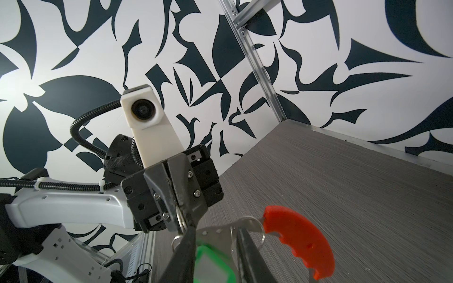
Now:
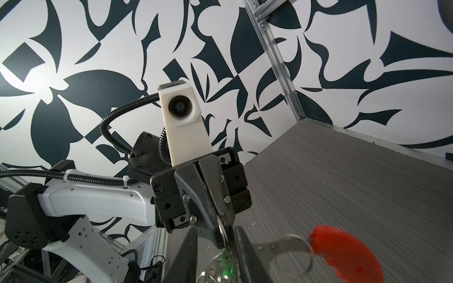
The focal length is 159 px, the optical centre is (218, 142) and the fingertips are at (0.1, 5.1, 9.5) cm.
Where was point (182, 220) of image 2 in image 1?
[158, 219]
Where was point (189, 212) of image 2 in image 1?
[161, 209]
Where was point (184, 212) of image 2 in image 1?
[158, 211]
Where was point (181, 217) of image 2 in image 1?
[156, 216]
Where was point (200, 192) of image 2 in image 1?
[165, 188]
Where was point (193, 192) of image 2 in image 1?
[158, 188]
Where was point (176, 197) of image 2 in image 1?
[148, 196]
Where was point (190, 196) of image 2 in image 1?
[158, 192]
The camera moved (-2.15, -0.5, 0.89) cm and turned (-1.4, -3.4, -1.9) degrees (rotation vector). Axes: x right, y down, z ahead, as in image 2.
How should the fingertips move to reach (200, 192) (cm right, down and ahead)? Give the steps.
Same point in image 1: (165, 188)
Lens distortion: small
Without the rotation = (165, 188) rotated by (1.4, 3.4, 1.9) degrees = (174, 181)
Parallax in x = 174 - 200 = -26 px
Pixels from centre = 174 - 218 = -44 px
Depth = (focal length × move right - pixels from centre × move ahead) / parallax = (159 × (-2.15) - (-44) × 0.89) / (-26) = (-341.85 - (-39.16)) / (-26) = -302.69 / (-26) = 11.6 cm
Right of the camera ≈ -1.3 cm
Down from the camera ≈ 3.4 cm
Offset = (right, down, depth) - fingertips = (-1.3, 3.4, 11.6) - (0.1, 5.1, 9.5) = (-1.4, -1.7, 2.1) cm
Between the fingers? no
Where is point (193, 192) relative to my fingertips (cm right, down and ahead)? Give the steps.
Same point in image 1: (158, 188)
Lens distortion: small
Without the rotation = (158, 188) rotated by (1.4, 3.4, 1.9) degrees = (168, 181)
Parallax in x = 168 - 193 = -25 px
Pixels from centre = 168 - 218 = -50 px
Depth = (focal length × move right - pixels from centre × move ahead) / parallax = (159 × (-2.15) - (-50) × 0.89) / (-25) = (-341.85 - (-44.5)) / (-25) = -297.35 / (-25) = 11.9 cm
Right of the camera ≈ -1.9 cm
Down from the camera ≈ 3.4 cm
Offset = (right, down, depth) - fingertips = (-1.9, 3.4, 11.9) - (0.1, 5.1, 9.5) = (-2.0, -1.7, 2.4) cm
Between the fingers? no
